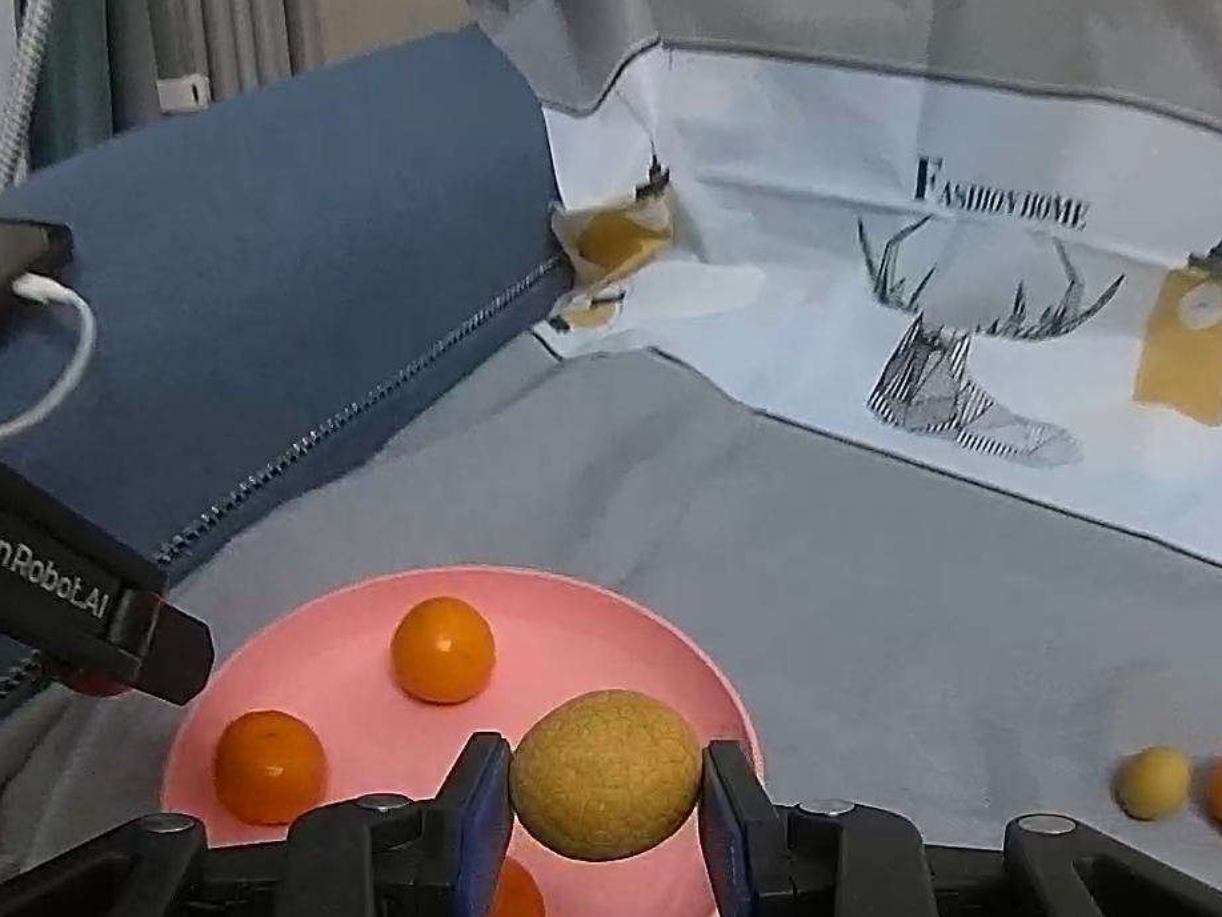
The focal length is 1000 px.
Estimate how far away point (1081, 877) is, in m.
0.082
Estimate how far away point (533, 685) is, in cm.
37.5
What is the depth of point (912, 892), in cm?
8.0
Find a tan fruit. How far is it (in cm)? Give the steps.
Location: (605, 772)
Edge pixels: (606, 688), (606, 861)
Span in the image = 861 - 688 = 173 px
True span ≈ 2.5 cm
Distance from the camera = focal length * true span / span in the image = 1000 * 2.5 / 173 = 14.5 cm
